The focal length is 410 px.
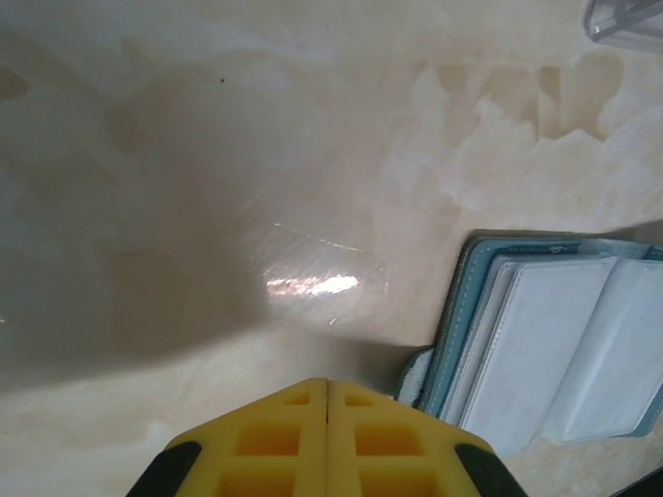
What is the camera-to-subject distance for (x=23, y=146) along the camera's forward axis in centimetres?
6.9

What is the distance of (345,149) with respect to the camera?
0.10m

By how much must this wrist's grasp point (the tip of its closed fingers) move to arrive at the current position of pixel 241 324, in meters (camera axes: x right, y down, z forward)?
(-0.022, -0.016, 0.010)

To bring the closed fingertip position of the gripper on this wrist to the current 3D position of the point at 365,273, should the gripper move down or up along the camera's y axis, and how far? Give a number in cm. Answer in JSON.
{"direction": "up", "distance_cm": 2.8}

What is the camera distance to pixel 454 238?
0.13 m

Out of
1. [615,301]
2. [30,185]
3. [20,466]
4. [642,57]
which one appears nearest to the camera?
[30,185]

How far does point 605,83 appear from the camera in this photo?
128 millimetres

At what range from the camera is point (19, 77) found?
0.07m

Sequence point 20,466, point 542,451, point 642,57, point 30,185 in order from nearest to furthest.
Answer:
point 30,185 < point 20,466 < point 642,57 < point 542,451

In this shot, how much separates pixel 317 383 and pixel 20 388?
2.48 inches

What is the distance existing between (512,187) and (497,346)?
55mm

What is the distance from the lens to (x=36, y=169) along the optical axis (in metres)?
0.07

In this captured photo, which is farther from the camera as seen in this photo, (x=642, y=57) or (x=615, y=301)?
(x=615, y=301)

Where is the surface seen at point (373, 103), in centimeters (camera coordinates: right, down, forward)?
(1.1, -3.5, 9.5)

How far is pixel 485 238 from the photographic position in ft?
0.42

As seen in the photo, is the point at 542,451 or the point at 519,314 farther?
the point at 542,451

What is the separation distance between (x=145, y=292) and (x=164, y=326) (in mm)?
10

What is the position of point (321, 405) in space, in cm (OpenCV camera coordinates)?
(-0.1, 2.9, 7.8)

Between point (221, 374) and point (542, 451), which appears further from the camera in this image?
point (542, 451)

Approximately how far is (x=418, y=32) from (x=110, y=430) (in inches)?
4.72

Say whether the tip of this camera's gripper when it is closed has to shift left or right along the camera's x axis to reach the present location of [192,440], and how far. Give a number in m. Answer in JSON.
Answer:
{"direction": "left", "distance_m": 0.022}

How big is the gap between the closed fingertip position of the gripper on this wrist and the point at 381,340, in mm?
40

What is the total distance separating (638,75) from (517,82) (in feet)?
0.18

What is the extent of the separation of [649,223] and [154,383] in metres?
0.20

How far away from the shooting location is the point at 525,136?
0.399 ft

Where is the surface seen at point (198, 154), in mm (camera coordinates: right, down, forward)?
(-26, -20, 83)

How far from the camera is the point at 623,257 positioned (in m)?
0.16
